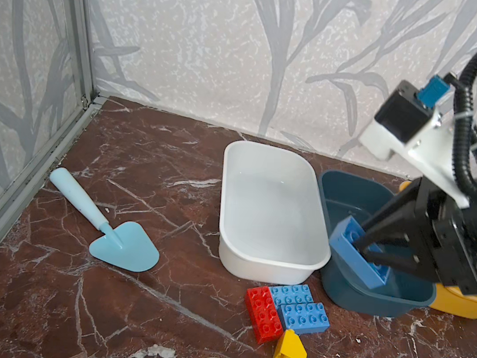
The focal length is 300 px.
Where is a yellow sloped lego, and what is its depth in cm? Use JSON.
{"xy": [289, 357], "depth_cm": 34.7}
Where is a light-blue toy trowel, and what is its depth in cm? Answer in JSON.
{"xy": [126, 248], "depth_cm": 40.7}
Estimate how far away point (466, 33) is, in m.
0.57
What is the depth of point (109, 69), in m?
0.63
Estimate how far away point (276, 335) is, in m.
0.38
